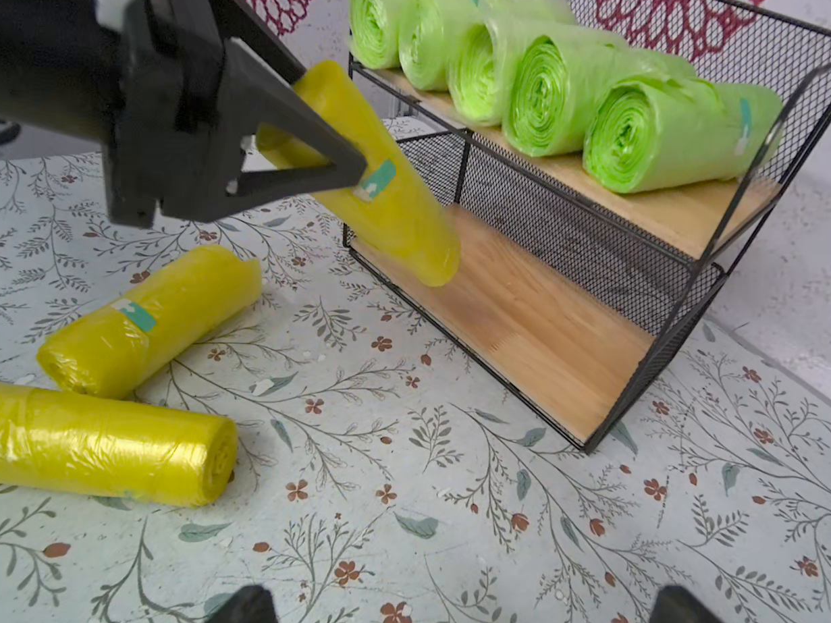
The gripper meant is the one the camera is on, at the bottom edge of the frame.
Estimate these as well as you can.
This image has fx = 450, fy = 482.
Aiming the tool tip at the green roll at (676, 132) without moving forward requires 10.8 centimeters right and 8.0 centimeters up.
The estimated depth of the green roll at (676, 132) from the camera is 23.2 centimeters.
The lateral offset of the yellow trash-bag roll at (104, 354) from the gripper fingertips is 21.6 centimeters left.
Straight-line range from the fingertips to the teal sticker at (126, 306): 30.1 centimeters.
